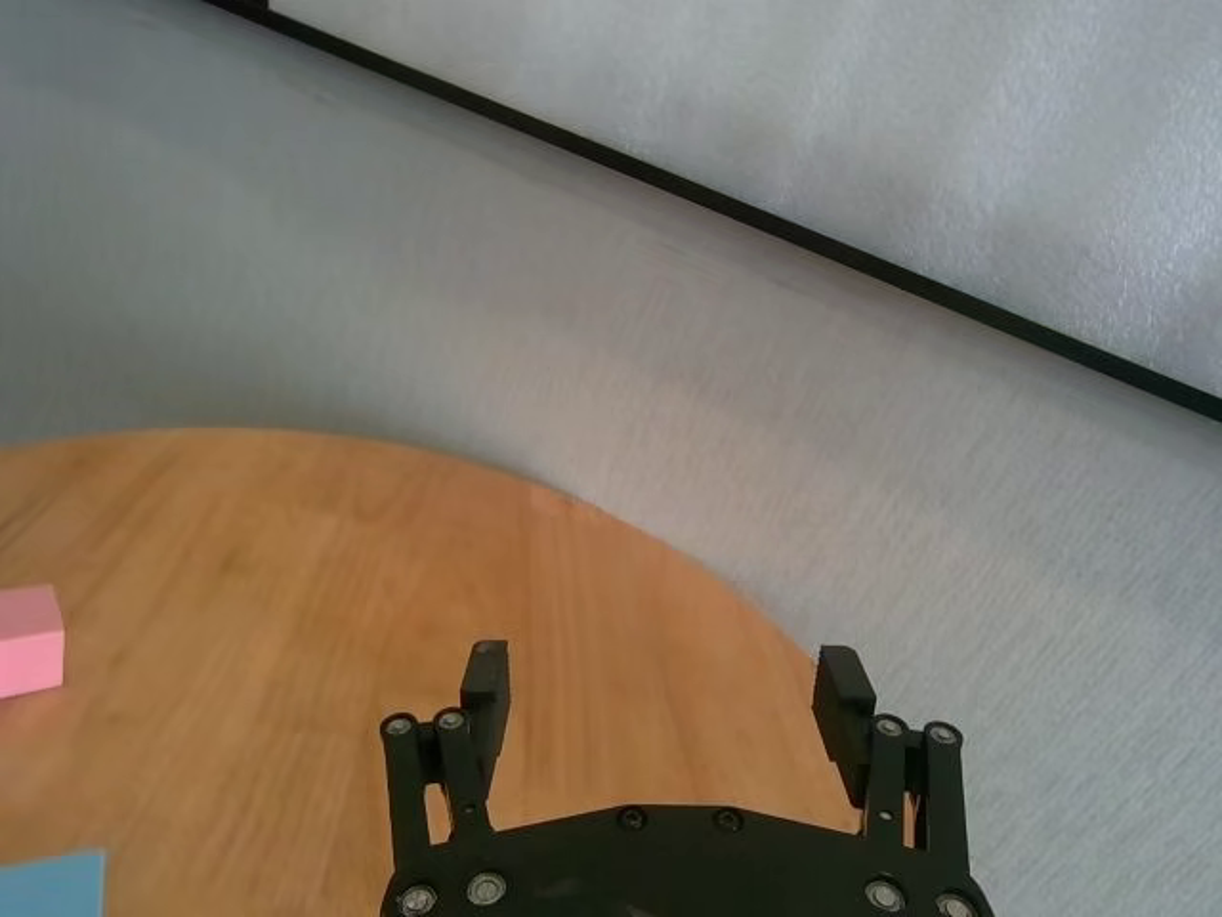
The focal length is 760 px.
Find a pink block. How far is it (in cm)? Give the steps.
Position in the image: (31, 625)
Opposite edges: (32, 587), (32, 690)
Size in the image = 690 - 587 = 103 px
Real size ≈ 4.1 cm
Distance = focal length × real size / size in the image = 760 × 4.1 / 103 = 30.3 cm
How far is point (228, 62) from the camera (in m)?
0.588
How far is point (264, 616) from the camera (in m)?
0.378
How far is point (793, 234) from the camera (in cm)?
45.0
